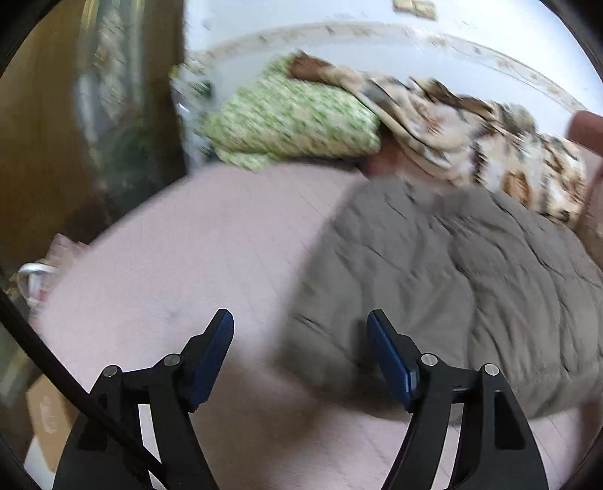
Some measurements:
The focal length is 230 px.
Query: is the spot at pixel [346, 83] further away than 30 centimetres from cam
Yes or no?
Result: yes
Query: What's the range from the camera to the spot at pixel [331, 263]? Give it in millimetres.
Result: 197 millimetres
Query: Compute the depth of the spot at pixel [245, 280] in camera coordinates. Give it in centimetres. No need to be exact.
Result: 29 centimetres
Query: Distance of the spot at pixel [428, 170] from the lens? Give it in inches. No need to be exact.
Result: 21 inches
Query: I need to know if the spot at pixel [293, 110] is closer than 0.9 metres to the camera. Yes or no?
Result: yes
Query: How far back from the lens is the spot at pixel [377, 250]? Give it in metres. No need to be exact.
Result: 0.20 metres
